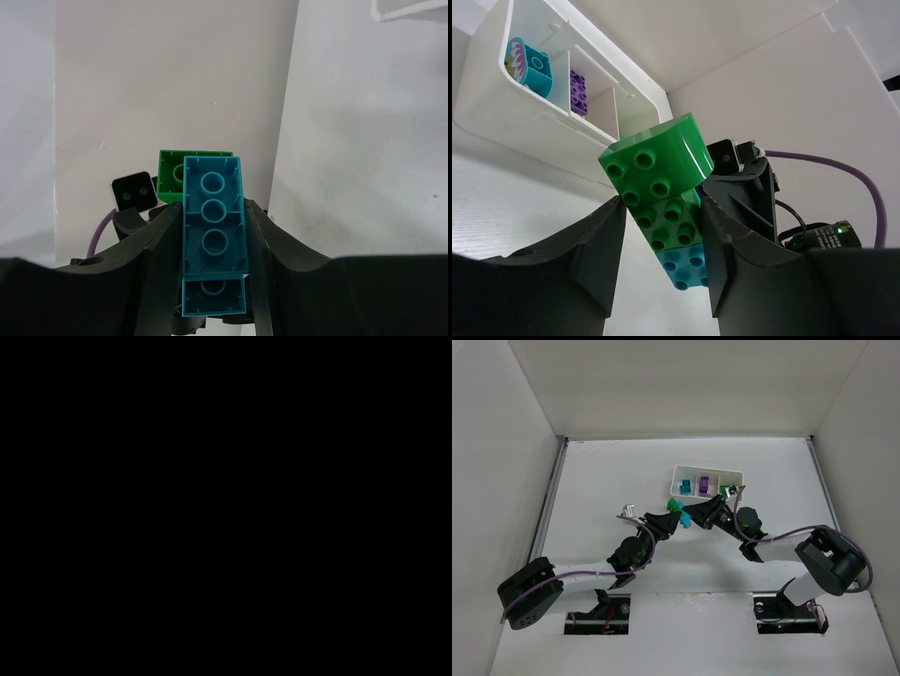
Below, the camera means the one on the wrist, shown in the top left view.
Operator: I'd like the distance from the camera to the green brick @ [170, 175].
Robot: 17.5 cm
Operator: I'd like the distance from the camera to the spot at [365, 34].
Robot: 33.8 cm
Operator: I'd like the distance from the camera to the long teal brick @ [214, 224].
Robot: 13.6 cm
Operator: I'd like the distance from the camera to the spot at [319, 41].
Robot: 47.7 cm
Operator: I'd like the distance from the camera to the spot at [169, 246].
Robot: 10.2 cm
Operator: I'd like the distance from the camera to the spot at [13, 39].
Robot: 64.8 cm
